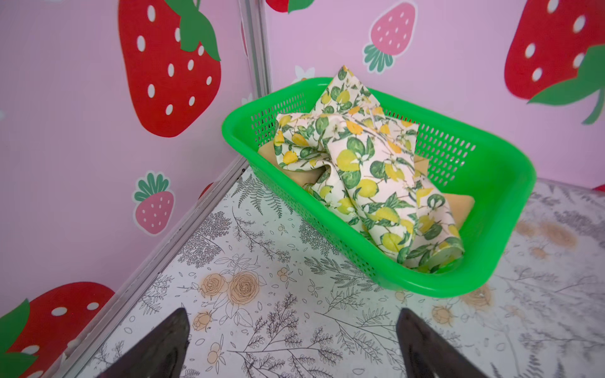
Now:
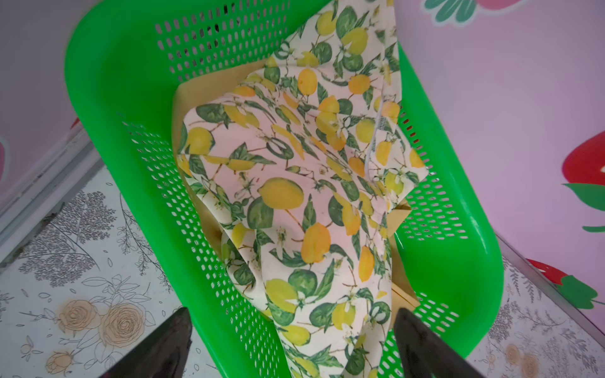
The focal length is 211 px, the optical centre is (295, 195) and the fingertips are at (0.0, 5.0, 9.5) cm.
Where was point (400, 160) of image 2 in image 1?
[398, 129]
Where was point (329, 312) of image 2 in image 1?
[383, 169]
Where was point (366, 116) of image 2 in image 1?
[365, 118]
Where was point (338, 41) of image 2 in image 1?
[334, 102]
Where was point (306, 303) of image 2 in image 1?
[363, 160]
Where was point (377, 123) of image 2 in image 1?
[373, 119]
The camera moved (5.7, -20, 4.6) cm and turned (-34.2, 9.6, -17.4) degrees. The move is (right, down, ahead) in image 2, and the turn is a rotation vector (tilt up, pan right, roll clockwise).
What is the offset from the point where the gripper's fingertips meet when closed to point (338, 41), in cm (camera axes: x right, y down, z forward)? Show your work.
Same point in image 1: (334, 102)
Lens distortion: small
With the camera's turn undone = (334, 102) rotated by (34.2, -9.6, 17.4) degrees = (379, -100)
Disparity in y = -100 - 41 = -141 px
Pixels from centre = -100 - 195 = -295 px
Depth = (focal length · move down - pixels from centre · move ahead) / disparity = (211 · (-20) - (-295) · 4.6) / (-141) = (-4220 - (-1357)) / (-141) = -2863 / (-141) = 20.3 cm
Right of the camera ≈ 4.1 cm
Down from the camera ≈ -13.9 cm
Offset = (right, down, depth) - fingertips = (4.1, -13.9, 20.3) - (0.0, 5.0, 9.5) = (4.1, -18.9, 10.8) cm
If I closed now, would that point be between the fingertips? no
